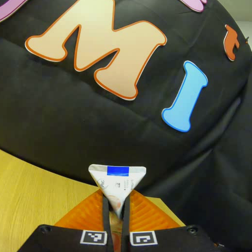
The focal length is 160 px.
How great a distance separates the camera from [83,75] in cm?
39.4

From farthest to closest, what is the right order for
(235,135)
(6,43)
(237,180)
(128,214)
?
(235,135) > (237,180) > (6,43) > (128,214)

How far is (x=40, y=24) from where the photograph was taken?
288mm

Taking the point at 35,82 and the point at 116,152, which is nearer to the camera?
the point at 35,82

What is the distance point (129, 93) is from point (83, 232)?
437 millimetres

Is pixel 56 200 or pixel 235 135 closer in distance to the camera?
pixel 56 200

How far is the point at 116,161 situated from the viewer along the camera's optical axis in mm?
518

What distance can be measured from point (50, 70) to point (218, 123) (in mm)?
778

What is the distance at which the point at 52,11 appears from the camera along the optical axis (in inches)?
11.14

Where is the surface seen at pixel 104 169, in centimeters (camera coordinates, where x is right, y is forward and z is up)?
(-1.9, 13.4, -4.4)

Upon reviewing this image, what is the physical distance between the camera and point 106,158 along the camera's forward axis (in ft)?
1.644

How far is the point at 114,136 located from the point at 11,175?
33.1 cm

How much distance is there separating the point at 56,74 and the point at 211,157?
82.8cm

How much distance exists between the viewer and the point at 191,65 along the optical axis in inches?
21.04

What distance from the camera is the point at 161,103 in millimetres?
515

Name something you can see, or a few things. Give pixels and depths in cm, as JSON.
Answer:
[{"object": "white toothpaste tube", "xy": [117, 183], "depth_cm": 12.3}]

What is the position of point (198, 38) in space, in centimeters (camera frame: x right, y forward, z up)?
(31.6, 51.8, 42.1)

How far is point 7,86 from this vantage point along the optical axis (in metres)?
0.318
